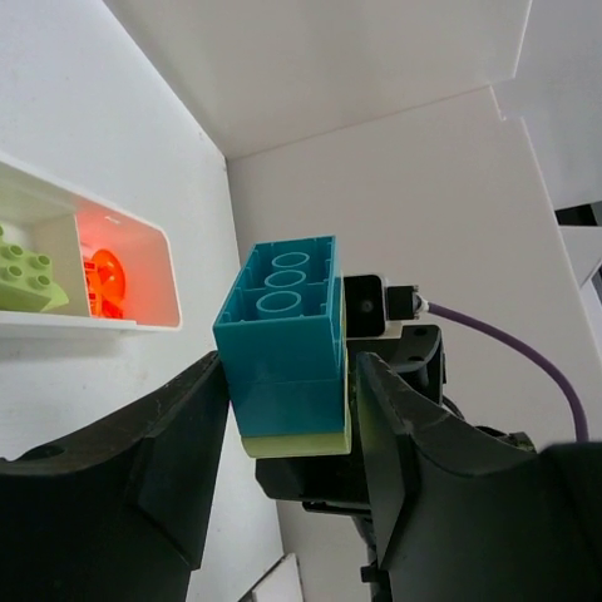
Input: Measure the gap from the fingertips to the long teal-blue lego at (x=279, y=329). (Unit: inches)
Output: The distance from the fingertips to the long teal-blue lego at (x=279, y=329) is 1.0 in.
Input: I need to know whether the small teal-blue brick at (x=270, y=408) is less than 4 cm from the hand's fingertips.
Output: Yes
